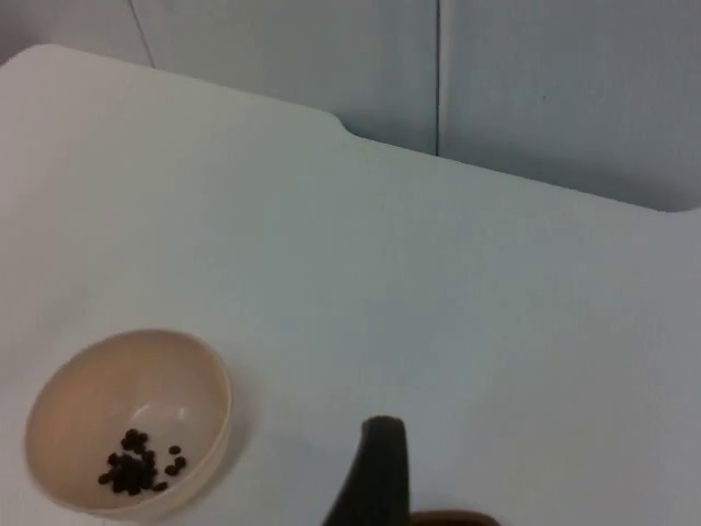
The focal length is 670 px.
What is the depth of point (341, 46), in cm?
71.4
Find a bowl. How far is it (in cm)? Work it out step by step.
Location: (126, 421)
Endpoints: (31, 411), (228, 436)
Size in pixels = √((228 - 31)² + (436 - 411)²) = 199 px
Real size ≈ 14.5 cm
Depth = focal length · real size / size in pixels = 670 · 14.5 / 199 = 48.8 cm
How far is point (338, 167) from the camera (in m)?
0.731
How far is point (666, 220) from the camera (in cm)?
64.0
